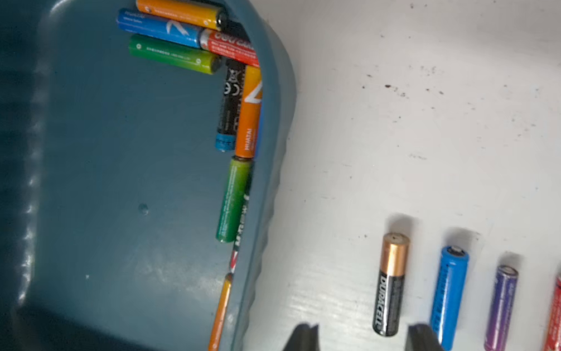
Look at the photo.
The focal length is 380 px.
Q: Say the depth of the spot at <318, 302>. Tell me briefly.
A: It's about 21.3 centimetres away.
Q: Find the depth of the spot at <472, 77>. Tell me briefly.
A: Its depth is about 16.2 centimetres.
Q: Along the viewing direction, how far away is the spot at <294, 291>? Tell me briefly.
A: 21.5 centimetres from the camera.
